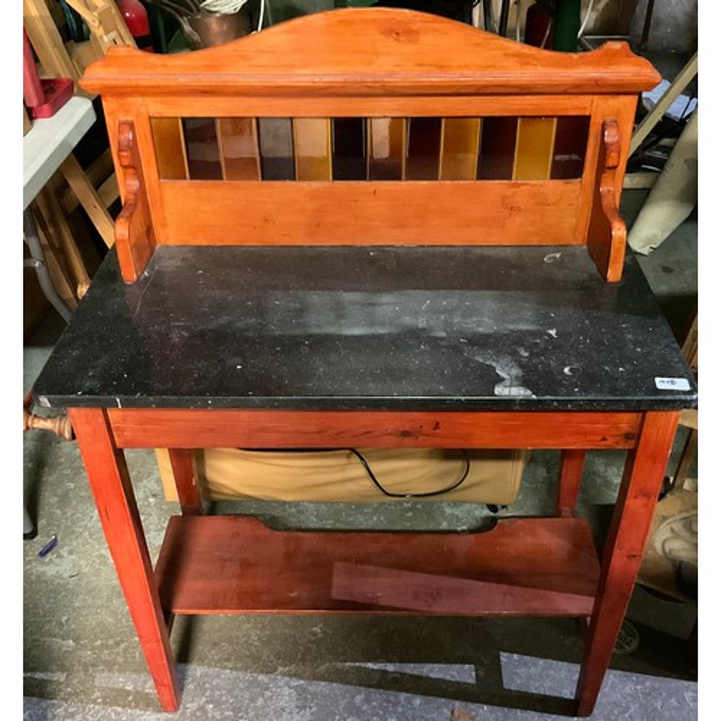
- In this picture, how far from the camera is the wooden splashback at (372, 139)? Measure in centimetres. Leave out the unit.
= 187.7
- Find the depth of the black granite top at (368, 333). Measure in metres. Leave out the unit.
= 1.787
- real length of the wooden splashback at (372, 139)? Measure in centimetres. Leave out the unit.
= 81.5
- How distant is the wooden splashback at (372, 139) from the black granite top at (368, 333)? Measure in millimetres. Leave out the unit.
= 324
